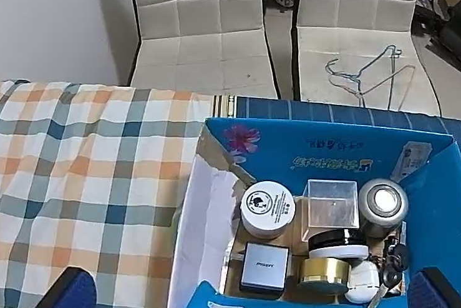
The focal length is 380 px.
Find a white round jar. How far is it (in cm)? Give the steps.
Position in the image: (268, 211)
Opposite edges: (267, 181), (267, 239)
Size in the image = 239 - 181 = 58 px
Physical size ~ 7.5 cm
Depth = focal length * physical size / size in the image = 380 * 7.5 / 58 = 49.1 cm
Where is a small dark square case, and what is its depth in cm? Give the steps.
Position in the image: (262, 267)
Opposite edges: (261, 292), (269, 245)
Size in the image = sqrt((269 - 261)**2 + (292 - 245)**2) = 48 px
Physical size ~ 5.8 cm
Depth = focal length * physical size / size in the image = 380 * 5.8 / 48 = 45.9 cm
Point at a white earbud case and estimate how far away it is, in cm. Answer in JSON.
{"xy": [361, 282], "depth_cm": 44.1}
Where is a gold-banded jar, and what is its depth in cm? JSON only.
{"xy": [324, 274], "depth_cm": 41.7}
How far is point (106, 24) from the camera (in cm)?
121.0
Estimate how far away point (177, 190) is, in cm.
54.4
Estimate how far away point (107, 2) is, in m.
1.18
